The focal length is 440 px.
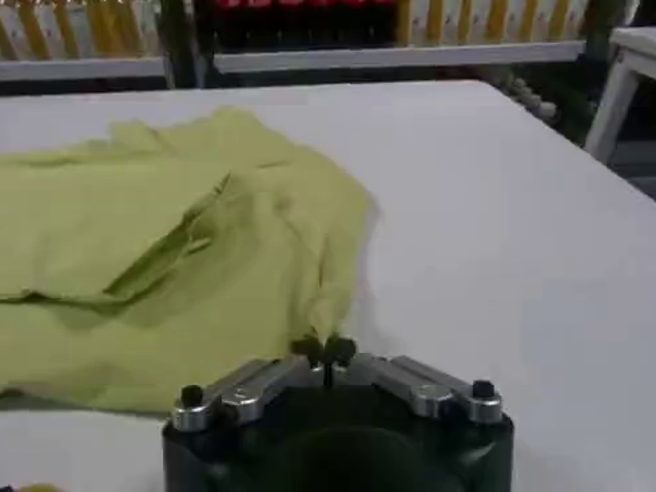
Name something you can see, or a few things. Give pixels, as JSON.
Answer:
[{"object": "T-shirt", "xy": [122, 268]}]

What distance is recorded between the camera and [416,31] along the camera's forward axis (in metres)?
1.06

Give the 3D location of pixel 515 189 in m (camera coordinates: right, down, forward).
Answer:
(0.154, -0.047, 0.369)

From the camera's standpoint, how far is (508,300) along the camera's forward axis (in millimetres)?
260

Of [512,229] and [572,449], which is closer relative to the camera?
[572,449]

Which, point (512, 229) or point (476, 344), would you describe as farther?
point (512, 229)

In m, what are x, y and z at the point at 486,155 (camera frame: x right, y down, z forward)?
(0.149, -0.084, 0.421)

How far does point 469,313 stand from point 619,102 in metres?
0.99

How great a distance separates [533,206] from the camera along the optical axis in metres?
0.35

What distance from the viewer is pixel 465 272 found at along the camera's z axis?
0.28 m

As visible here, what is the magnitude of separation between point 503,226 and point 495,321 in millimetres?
102

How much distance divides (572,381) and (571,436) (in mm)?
31

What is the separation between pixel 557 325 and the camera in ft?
0.80

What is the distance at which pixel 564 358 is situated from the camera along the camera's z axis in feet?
0.74

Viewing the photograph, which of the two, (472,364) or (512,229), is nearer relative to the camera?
(472,364)

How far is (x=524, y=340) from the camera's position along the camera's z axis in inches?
9.26

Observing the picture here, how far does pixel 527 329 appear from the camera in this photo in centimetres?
24.1

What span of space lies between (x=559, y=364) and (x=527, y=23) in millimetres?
1091
